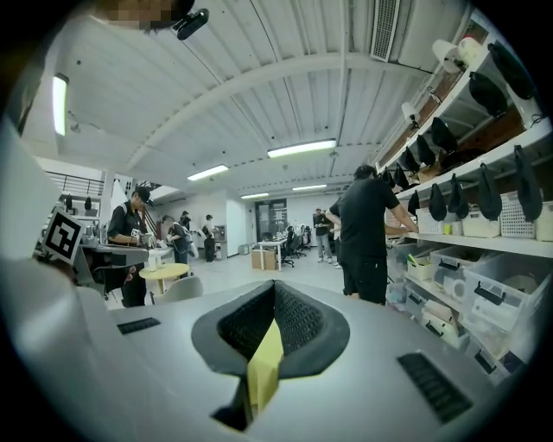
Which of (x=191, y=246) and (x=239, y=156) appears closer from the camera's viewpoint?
(x=191, y=246)

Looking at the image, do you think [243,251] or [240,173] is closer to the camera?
[240,173]

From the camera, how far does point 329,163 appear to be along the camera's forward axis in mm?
3366

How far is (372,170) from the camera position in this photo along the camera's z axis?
1.04m

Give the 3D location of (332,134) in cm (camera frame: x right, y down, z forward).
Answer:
(108.1, -159.8, 211.3)

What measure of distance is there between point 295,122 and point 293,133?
284 millimetres

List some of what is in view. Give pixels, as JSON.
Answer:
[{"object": "tablecloth", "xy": [266, 363]}]

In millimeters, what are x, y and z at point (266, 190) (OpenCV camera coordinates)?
(-352, -1125, 5167)

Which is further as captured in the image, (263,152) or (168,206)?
(168,206)

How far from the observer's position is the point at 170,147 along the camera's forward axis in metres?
2.00

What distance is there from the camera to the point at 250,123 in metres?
1.82

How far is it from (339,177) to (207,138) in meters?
4.21

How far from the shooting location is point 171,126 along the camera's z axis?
1367mm

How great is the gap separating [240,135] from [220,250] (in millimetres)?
3719

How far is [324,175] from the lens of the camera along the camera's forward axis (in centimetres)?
428.5

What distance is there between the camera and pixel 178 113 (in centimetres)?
128.7

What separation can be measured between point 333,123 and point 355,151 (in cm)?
123.2

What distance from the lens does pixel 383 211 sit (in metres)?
0.83
